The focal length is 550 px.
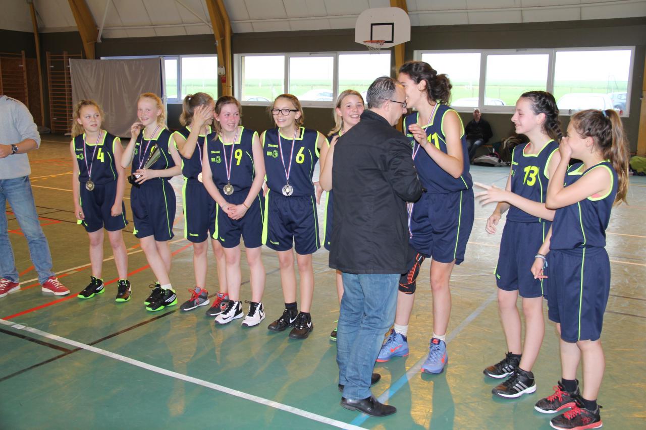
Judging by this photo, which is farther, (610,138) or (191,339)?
(191,339)

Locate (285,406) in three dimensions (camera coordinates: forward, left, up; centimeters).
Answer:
(308, 21, -108)

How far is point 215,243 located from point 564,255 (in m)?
2.82

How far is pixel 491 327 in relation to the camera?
14.0 feet

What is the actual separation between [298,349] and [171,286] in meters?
1.69

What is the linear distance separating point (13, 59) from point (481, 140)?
18.3m

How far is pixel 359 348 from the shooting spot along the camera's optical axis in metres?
2.84

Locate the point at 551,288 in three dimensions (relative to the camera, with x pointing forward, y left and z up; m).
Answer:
(2.90, -1.21, -0.39)

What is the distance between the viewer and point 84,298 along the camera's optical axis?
480cm

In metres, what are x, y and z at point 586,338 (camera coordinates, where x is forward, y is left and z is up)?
(2.78, -1.34, -0.63)

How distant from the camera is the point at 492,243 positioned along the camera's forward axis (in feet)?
22.6

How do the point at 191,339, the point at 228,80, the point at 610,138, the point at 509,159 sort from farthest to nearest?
the point at 228,80
the point at 509,159
the point at 191,339
the point at 610,138

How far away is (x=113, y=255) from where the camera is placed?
20.2 feet

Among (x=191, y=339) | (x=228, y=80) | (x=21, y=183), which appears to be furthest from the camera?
(x=228, y=80)

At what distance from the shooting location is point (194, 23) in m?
19.2

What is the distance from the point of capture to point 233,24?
18672mm

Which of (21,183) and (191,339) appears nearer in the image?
(191,339)

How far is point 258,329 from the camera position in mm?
4195

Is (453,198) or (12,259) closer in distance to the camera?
(453,198)

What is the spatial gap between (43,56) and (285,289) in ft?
74.2

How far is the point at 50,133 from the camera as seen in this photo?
73.4 ft

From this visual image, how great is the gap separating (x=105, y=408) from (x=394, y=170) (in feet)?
6.77

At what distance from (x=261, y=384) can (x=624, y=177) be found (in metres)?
2.34
